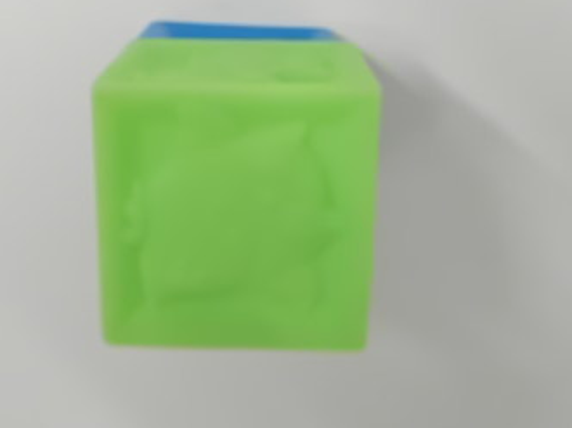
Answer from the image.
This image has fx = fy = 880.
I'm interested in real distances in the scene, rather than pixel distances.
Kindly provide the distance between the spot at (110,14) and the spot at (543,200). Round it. 14 cm
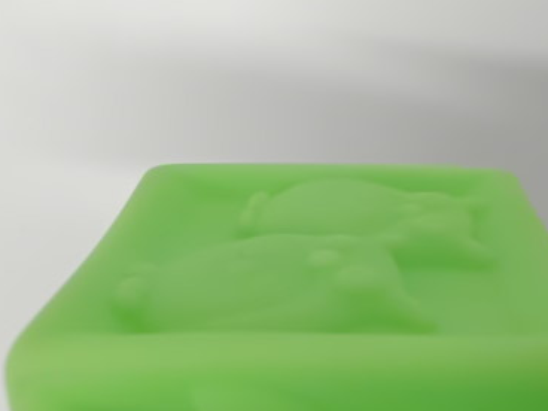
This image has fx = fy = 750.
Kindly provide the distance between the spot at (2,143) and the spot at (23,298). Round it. 5 cm
